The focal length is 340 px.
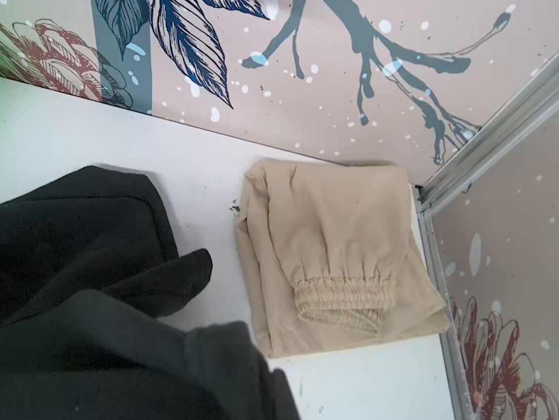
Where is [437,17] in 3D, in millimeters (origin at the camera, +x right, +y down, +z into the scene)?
(208, -239, 453)

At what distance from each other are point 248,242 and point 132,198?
0.572ft

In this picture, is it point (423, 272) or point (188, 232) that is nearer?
point (188, 232)

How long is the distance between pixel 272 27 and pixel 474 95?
32.7 cm

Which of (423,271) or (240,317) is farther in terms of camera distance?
(423,271)

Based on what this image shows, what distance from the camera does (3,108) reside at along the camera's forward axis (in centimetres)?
50.9

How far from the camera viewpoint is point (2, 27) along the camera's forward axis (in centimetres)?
48.9

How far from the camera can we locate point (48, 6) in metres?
0.465

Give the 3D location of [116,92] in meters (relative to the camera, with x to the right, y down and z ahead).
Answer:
(-0.287, -0.192, 0.573)

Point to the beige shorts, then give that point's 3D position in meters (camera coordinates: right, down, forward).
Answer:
(335, 255), at (0.078, 0.059, 0.498)

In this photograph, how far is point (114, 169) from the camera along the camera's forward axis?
20.33 inches

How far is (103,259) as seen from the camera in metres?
0.386

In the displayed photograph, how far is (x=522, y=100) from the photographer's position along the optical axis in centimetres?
52.3

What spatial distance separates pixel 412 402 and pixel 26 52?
0.757 m

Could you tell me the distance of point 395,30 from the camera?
471 mm

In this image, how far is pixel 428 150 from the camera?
0.640 metres

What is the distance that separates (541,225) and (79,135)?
27.07 inches

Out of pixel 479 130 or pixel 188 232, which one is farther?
pixel 479 130
